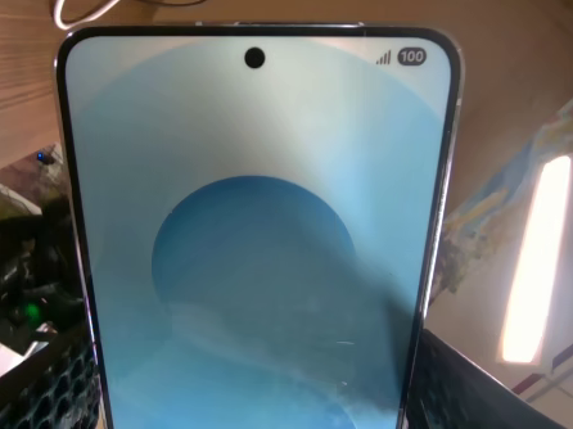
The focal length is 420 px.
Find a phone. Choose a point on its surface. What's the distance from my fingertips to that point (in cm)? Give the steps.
Where the fingertips would meet: at (251, 346), depth ~ 9.5 cm
Phone: at (258, 138), depth ~ 7.8 cm
Forward = object depth - fingertip depth = 7.8 - 9.5 = -1.7 cm
Right of the fingertips ~ 0.2 cm
Down from the fingertips ~ -4.5 cm
Straight-line distance = sqrt(forward**2 + right**2 + down**2) = sqrt((-1.7)**2 + 0.2**2 + (-4.5)**2) = 4.8 cm
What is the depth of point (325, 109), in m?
0.075
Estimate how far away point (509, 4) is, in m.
0.758
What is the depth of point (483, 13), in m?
0.770
